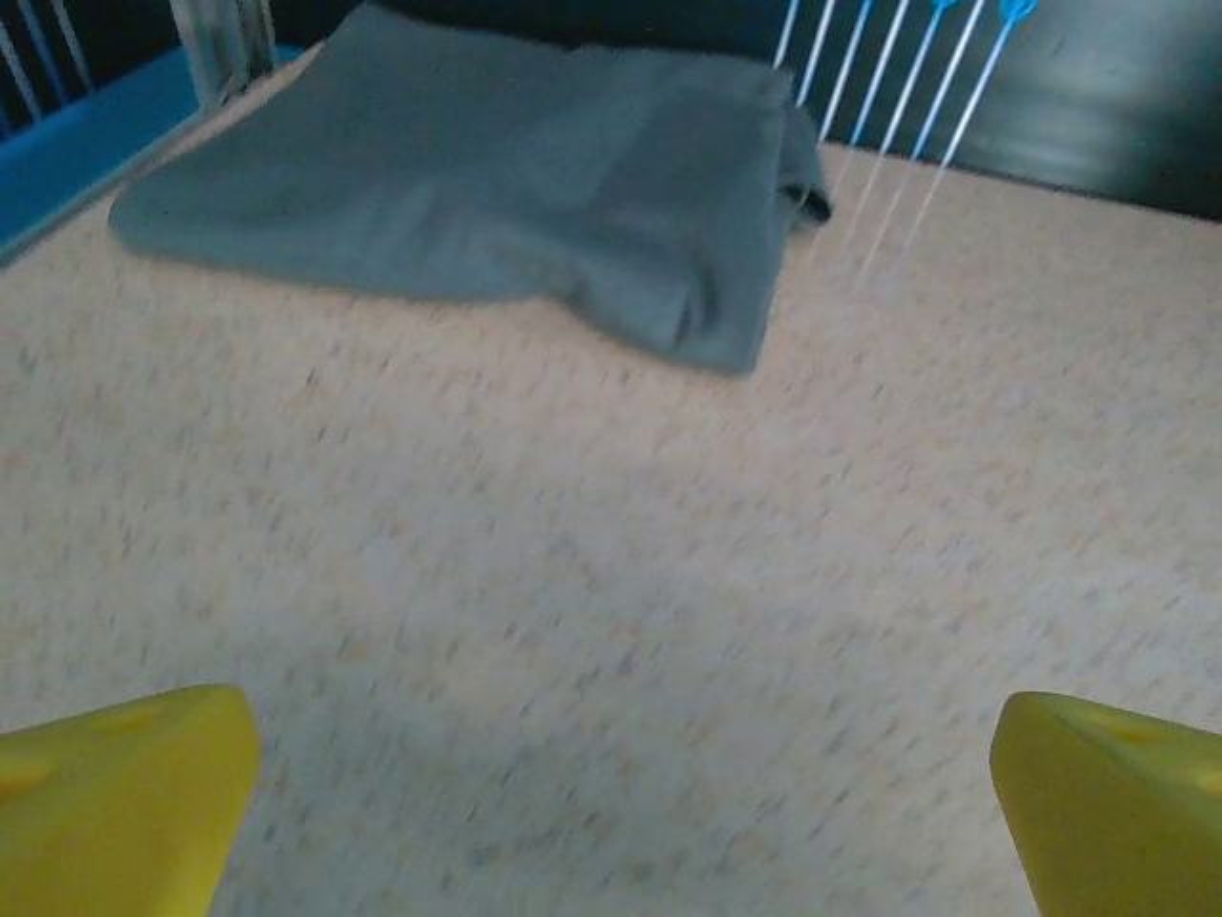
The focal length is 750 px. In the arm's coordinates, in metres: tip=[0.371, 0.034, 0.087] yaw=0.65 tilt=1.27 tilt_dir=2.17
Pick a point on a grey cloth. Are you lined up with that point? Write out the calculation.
Grey cloth: at (434, 163)
Going straight down, the gripper lands at: (563, 901)
Error right in the image ≈ -0.068 m
Error up in the image ≈ 0.241 m
Image right, in the arm's axes = (cos(yaw), sin(yaw)) = (cos(0.65), sin(0.65)) = (0.796, 0.605)
Image up, in the arm's axes = (-sin(yaw), cos(yaw)) = (-0.605, 0.796)
Move = error right × image right + error up × image up = -0.068 × (0.796, 0.605) + 0.241 × (-0.605, 0.796) = (-0.200, 0.151) m
Target = tip + move = (0.371, 0.034) + (-0.200, 0.151) = (0.171, 0.185) m
Length of the move = √((-0.200)² + 0.151²) = 0.251 m
Lined up (within 0.02 m)? 0.251 ≥ 0.02, so no
